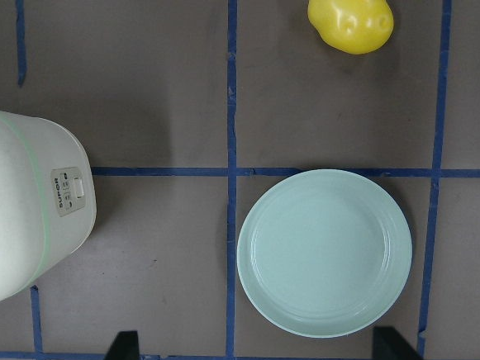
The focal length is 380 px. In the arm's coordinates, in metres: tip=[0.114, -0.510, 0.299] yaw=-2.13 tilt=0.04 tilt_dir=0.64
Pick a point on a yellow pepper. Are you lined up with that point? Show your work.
Yellow pepper: at (356, 26)
Spot straight below the gripper: (245, 228)
Offset right in the image ≈ 0.116 m
Offset up in the image ≈ 0.213 m
Image right, in the arm's axes = (cos(yaw), sin(yaw)) = (cos(-2.13), sin(-2.13)) = (-0.531, -0.848)
Image up, in the arm's axes = (-sin(yaw), cos(yaw)) = (0.848, -0.531)
Move = offset right · image right + offset up · image up = 0.116 · (-0.531, -0.848) + 0.213 · (0.848, -0.531) = (0.119, -0.211) m
New position = tip + move = (0.114, -0.510) + (0.119, -0.211) = (0.233, -0.721) m
Distance to move = √(0.119² + (-0.211)²) = 0.242 m
Lined up (within 0.02 m)? 0.242 ≥ 0.02, so no
